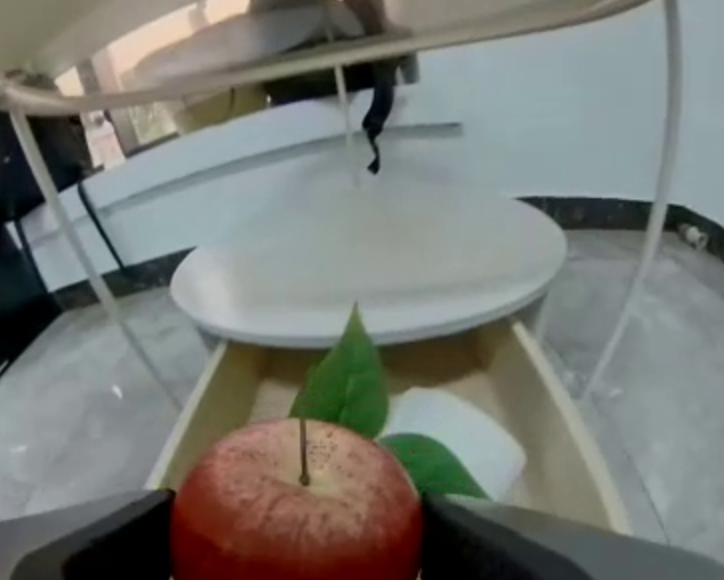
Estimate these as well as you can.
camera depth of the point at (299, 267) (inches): 11.2
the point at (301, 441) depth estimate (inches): 2.8
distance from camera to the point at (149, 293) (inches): 32.2
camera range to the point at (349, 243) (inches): 13.0
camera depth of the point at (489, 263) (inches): 9.7
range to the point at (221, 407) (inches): 8.1
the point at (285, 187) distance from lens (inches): 29.9
